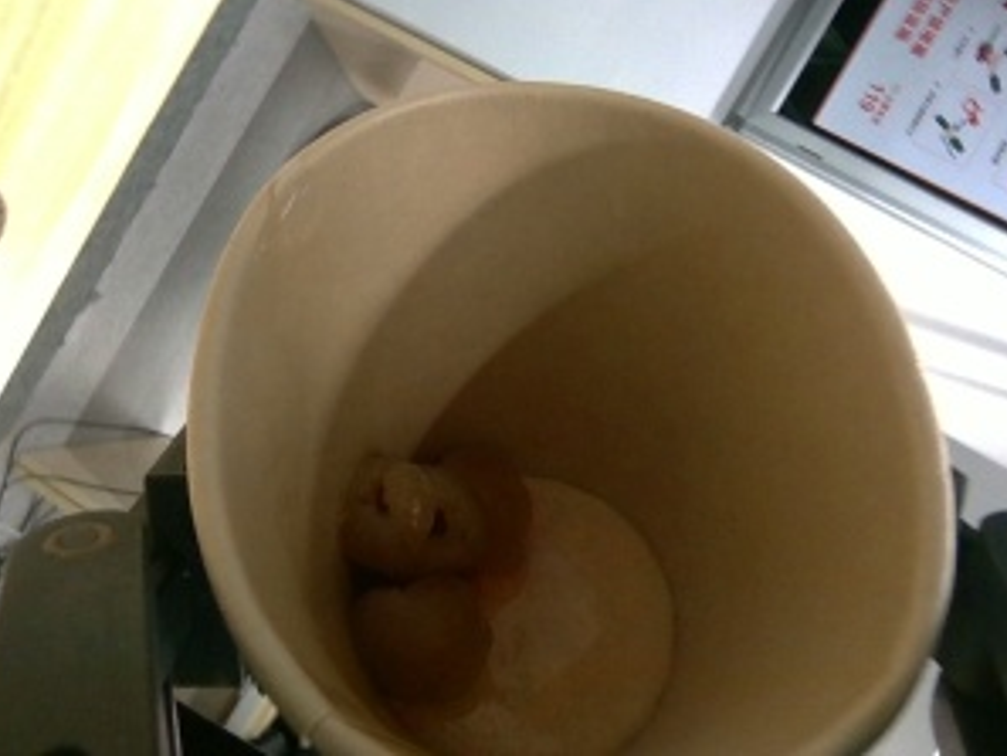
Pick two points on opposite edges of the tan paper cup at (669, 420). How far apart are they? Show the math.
Actual size ≈ 7.4 cm
Endpoints: (191, 420), (930, 420)
Apparent size = 930 − 191 = 739 px
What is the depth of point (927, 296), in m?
1.319
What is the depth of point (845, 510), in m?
0.082
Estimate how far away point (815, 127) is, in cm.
132.9
